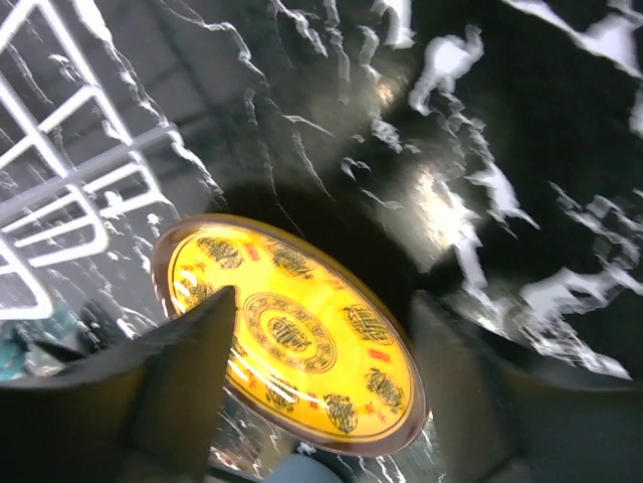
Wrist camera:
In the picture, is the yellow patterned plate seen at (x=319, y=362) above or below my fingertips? below
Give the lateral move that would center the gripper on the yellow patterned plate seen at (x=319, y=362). left by 0.001 m
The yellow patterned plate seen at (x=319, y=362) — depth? around 0.191 m
